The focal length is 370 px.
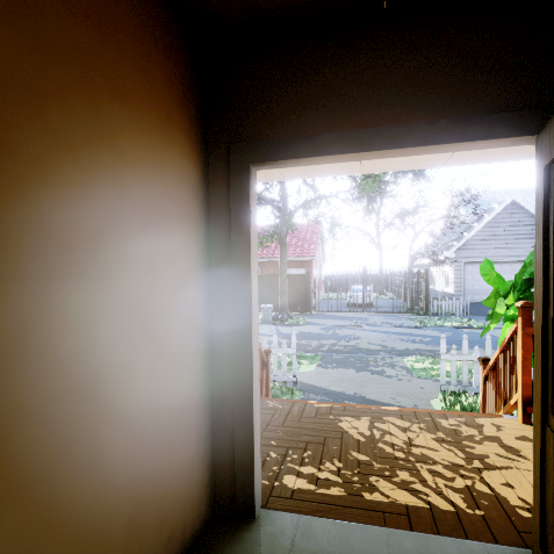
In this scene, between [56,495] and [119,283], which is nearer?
[56,495]

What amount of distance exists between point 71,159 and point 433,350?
12891 mm

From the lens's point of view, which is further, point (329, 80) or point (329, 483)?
point (329, 483)

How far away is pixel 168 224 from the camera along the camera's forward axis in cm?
174

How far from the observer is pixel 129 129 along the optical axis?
56.8 inches

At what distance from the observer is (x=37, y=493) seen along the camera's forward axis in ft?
3.18

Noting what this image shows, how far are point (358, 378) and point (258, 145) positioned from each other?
24.1ft

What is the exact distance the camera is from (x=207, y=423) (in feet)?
7.01

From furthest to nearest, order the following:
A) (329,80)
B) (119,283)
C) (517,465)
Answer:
1. (517,465)
2. (329,80)
3. (119,283)

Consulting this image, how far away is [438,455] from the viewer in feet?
9.89

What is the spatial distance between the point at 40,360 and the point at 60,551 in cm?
58

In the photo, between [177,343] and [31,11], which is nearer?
[31,11]

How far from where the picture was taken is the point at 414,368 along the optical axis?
958cm

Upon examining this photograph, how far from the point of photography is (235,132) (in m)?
2.21

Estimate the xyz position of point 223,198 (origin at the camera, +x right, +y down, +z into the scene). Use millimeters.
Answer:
(-328, -468, 2224)

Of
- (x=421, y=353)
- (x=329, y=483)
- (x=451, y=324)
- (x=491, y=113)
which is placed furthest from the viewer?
(x=451, y=324)

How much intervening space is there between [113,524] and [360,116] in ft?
7.16

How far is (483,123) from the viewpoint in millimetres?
1935

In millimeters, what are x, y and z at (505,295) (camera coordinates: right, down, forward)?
(2788, 240, 4742)

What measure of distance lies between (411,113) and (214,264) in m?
1.35

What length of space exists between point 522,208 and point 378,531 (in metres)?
25.0

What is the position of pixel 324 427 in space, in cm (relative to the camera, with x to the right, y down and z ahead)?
(44, 145, 355)

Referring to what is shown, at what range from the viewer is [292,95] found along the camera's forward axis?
214 centimetres
